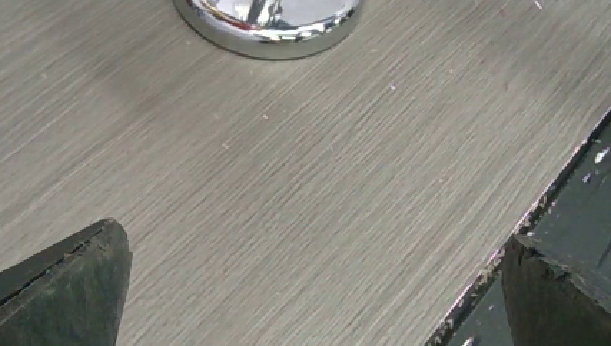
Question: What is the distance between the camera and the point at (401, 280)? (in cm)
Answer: 37.8 cm

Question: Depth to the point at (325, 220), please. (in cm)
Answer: 39.0 cm

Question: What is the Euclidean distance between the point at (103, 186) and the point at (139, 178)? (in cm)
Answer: 2.2 cm

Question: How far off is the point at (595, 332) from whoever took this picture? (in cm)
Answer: 9.8 cm

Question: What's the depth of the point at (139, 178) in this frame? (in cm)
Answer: 38.7 cm

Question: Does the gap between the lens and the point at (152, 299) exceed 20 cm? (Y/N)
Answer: Y

